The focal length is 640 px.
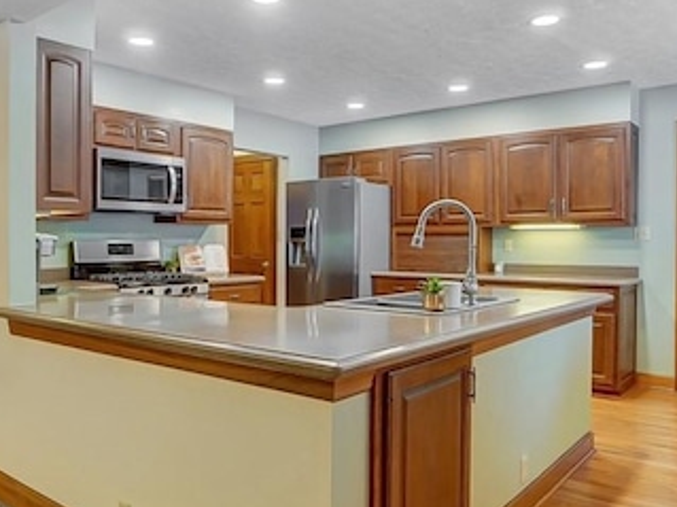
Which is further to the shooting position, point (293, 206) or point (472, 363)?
point (293, 206)

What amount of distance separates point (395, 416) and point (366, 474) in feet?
0.58

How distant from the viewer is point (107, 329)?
6.92 ft

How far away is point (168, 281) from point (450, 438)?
9.74 feet

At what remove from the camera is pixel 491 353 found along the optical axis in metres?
2.41

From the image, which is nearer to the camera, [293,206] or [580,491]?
[580,491]

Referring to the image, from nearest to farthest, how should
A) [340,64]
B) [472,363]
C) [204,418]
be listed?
[204,418]
[472,363]
[340,64]

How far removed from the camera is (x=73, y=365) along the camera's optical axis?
237 cm

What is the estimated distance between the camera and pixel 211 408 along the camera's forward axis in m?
1.87

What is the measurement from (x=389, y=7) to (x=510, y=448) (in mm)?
2242

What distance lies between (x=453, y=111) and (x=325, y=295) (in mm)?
2068

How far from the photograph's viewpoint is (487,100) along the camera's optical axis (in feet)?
18.5

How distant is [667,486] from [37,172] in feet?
10.8

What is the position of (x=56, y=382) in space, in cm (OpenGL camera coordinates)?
(-112, -51, -246)

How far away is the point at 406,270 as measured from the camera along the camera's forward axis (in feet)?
20.7

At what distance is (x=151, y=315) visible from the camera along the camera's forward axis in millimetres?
2401

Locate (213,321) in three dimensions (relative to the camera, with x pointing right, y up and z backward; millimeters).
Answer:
(-448, -241, -2239)

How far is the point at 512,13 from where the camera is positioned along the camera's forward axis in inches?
137

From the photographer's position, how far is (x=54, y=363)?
247 cm

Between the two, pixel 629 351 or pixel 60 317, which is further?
pixel 629 351

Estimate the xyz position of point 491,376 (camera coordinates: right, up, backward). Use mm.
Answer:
(568, -463, -2425)

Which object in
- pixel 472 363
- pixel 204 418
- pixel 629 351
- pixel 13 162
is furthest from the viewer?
pixel 629 351

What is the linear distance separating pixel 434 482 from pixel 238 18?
2.60 metres
